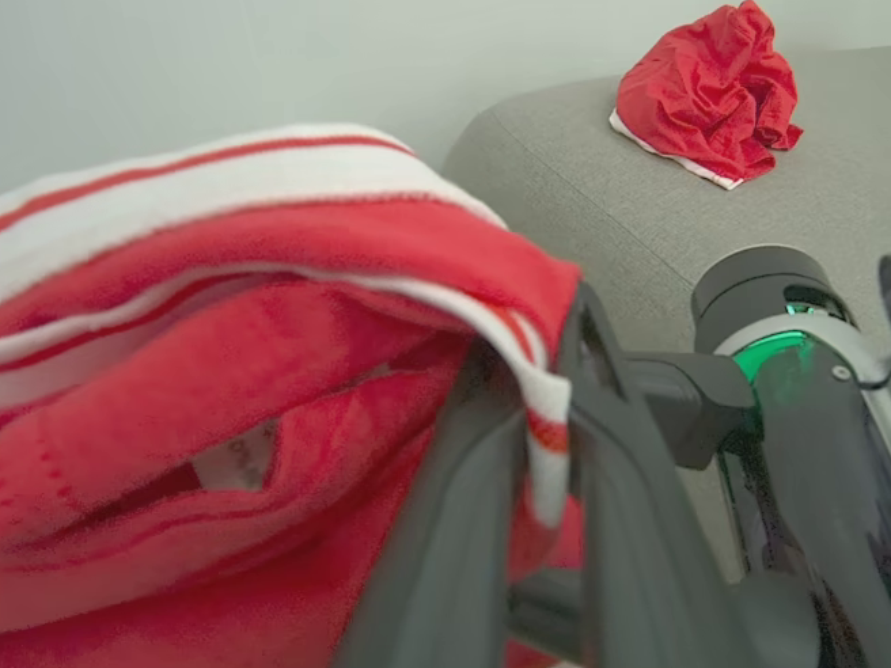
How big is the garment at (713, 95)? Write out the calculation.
Real span ≈ 14.3 cm
Opposite edges: (659, 41), (770, 152)
Span in pixels = √((770 − 659)² + (152 − 41)²) = 157 px
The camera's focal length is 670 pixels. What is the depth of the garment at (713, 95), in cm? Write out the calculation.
Distance = focal length × real span / span in pixels = 670 × 14.3 / 157 = 61.0 cm
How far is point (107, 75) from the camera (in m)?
0.556
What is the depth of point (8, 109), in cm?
52.5
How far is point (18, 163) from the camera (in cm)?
55.4
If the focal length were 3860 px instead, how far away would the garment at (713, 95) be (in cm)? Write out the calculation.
Distance = focal length × real span / span in pixels = 3860 × 14.3 / 157 = 351.6 cm
